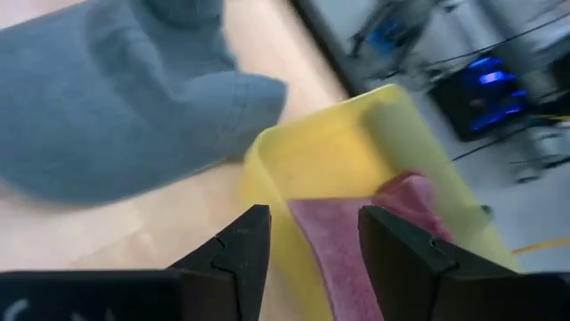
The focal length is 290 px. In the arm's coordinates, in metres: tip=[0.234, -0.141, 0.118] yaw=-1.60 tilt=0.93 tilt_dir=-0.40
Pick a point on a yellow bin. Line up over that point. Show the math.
Yellow bin: pixel (327, 155)
Spot straight below the gripper: (226, 259)
Error right in the image ≈ 0.093 m
Error up in the image ≈ 0.108 m
Image right, in the arm's axes = (cos(yaw), sin(yaw)) = (cos(-1.60), sin(-1.60)) = (-0.029, -1.000)
Image up, in the arm's axes = (-sin(yaw), cos(yaw)) = (1.000, -0.029)
Move = error right · image right + error up · image up = 0.093 · (-0.029, -1.000) + 0.108 · (1.000, -0.029) = (0.105, -0.096) m
New position = tip + move = (0.234, -0.141) + (0.105, -0.096) = (0.339, -0.237) m
Length of the move = √(0.105² + (-0.096)²) = 0.142 m
Lined up before the move (within 0.02 m)? 0.142 ≥ 0.02, so no
